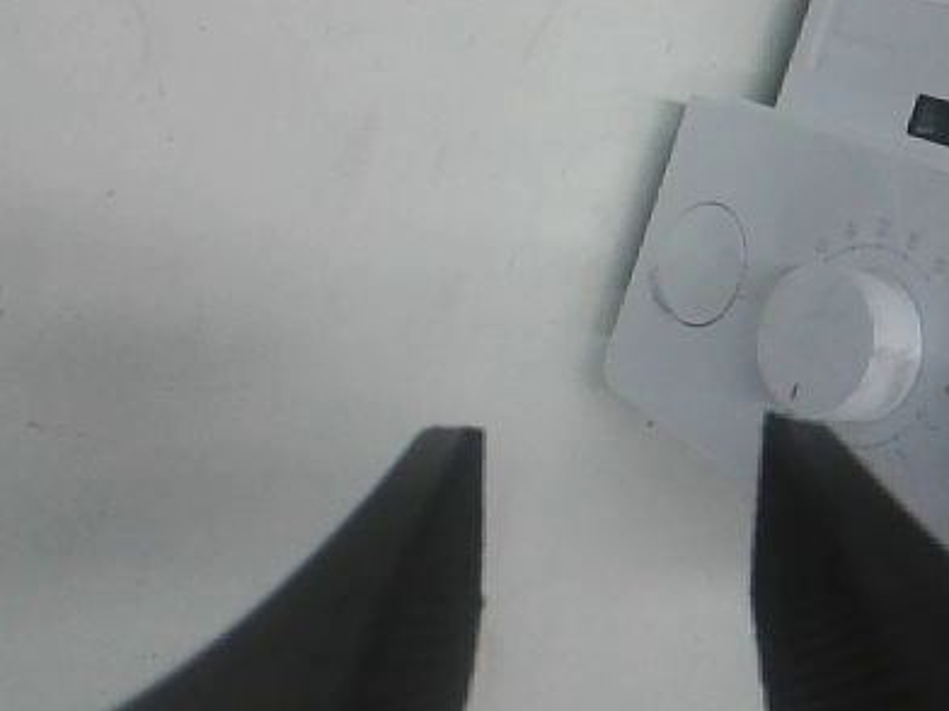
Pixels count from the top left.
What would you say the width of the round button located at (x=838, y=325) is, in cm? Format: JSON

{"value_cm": 4.1}

